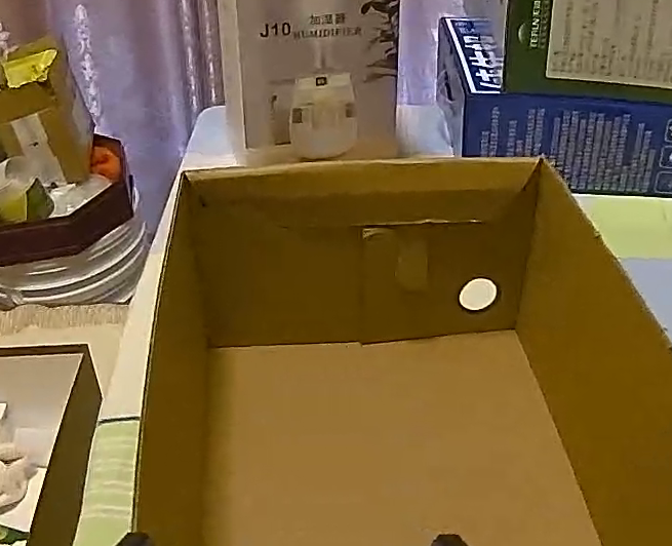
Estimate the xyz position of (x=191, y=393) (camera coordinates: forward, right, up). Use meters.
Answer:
(0.386, -0.074, -0.061)

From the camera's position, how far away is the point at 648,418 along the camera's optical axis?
12.42 inches

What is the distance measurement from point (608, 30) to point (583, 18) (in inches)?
0.95

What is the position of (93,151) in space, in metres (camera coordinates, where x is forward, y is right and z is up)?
(1.200, -0.391, 0.205)

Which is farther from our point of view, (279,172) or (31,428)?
(31,428)

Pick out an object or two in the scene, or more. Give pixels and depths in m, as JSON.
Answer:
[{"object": "cardboard box", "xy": [583, 289], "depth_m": 0.390}]

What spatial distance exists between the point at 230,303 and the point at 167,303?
0.13 metres

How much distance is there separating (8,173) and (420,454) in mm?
877

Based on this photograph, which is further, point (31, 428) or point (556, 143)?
point (31, 428)

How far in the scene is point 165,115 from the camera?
1.68m

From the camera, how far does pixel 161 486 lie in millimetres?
283

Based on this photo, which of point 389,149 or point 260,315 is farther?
point 389,149

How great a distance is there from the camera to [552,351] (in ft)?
1.44

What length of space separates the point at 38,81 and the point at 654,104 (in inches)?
32.82

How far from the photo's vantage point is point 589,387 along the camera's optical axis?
0.39 metres

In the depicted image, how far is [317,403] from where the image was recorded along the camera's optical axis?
0.45 meters

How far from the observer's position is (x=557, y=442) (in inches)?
16.68

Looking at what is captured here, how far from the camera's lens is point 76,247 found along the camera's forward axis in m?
1.11
